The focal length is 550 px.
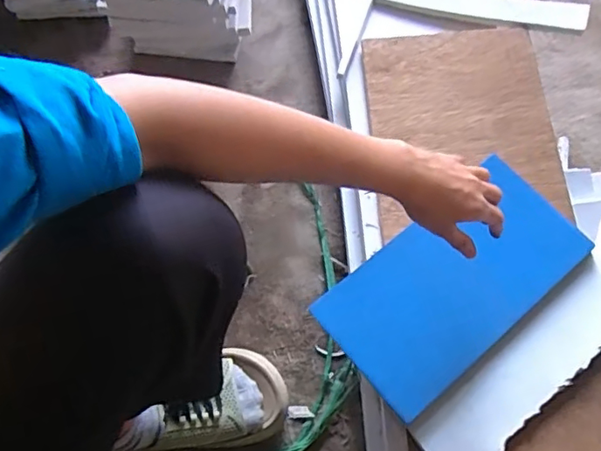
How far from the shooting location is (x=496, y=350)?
1.837ft

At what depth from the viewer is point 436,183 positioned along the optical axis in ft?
1.397

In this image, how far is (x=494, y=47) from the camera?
0.718 meters

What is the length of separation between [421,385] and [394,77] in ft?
1.286

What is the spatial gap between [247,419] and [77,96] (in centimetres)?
42.5

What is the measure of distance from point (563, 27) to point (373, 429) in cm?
56.8

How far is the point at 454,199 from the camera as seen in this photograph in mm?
445

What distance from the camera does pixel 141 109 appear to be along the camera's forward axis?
314 mm

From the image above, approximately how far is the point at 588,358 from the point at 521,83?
353 millimetres

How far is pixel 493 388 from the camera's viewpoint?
54.4cm

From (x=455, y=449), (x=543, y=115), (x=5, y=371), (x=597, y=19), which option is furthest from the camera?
(x=597, y=19)

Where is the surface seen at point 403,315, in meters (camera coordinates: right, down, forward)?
(0.108, 0.095, 0.571)

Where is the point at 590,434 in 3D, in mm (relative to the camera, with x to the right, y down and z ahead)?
(283, 204, 525)

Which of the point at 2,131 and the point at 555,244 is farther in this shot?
the point at 555,244

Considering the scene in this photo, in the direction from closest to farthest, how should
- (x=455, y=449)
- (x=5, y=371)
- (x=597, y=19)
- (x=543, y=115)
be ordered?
(x=5, y=371) → (x=455, y=449) → (x=543, y=115) → (x=597, y=19)

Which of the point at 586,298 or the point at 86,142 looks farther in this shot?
the point at 586,298

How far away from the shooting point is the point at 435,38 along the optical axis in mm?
728

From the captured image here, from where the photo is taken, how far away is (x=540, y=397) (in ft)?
1.760

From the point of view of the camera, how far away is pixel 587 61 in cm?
82.5

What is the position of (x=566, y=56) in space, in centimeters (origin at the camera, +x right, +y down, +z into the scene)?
(41.0, -26.0, 82.8)

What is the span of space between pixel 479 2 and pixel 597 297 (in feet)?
1.395

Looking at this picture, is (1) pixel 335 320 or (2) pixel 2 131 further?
(1) pixel 335 320

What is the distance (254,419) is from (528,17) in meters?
0.619
